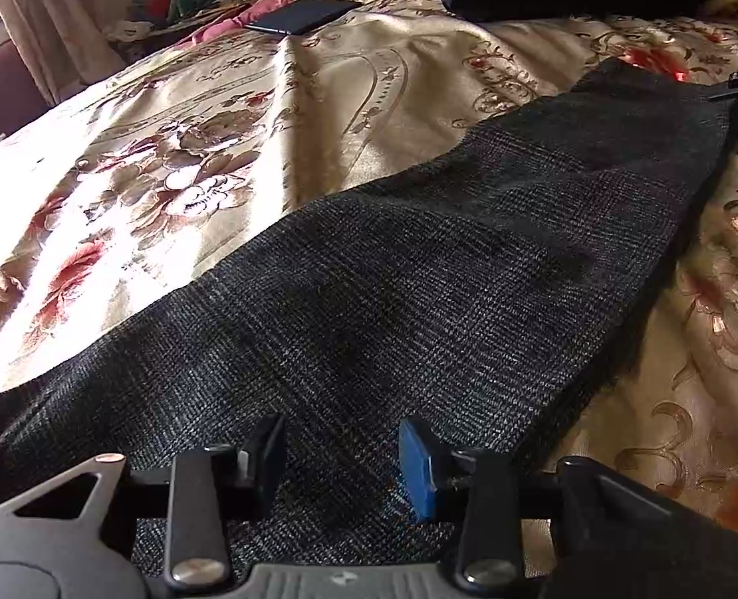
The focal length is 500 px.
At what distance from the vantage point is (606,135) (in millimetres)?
302

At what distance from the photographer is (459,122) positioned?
0.358 m

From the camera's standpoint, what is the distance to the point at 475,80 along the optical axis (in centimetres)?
42.2

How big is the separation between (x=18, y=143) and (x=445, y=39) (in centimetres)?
79.0

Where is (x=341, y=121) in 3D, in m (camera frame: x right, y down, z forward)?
(-0.021, -0.142, 0.378)

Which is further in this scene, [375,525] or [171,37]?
[171,37]

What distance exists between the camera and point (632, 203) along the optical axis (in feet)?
0.760

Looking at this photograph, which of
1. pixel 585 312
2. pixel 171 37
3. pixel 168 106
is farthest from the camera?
pixel 171 37

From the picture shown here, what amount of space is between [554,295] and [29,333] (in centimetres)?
30.0

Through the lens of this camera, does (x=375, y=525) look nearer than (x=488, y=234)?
Yes

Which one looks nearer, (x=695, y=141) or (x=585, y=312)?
(x=585, y=312)

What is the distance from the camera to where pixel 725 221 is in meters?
0.216

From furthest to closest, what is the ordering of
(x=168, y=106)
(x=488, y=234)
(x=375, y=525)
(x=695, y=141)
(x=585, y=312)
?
(x=168, y=106), (x=695, y=141), (x=488, y=234), (x=585, y=312), (x=375, y=525)

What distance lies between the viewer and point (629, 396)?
0.166 m

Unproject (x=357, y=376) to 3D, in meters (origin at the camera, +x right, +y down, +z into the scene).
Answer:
(-0.004, 0.029, 0.186)

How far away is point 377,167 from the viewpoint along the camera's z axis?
312 mm

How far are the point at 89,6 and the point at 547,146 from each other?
2.140 m

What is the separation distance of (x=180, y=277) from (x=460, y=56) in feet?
1.210

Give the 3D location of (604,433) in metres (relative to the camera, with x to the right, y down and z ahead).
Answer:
(0.083, 0.046, 0.156)

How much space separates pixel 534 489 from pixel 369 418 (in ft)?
0.298

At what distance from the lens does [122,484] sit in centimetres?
8.0

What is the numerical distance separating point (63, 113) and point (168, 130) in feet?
1.754

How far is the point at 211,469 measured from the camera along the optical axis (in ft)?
0.295
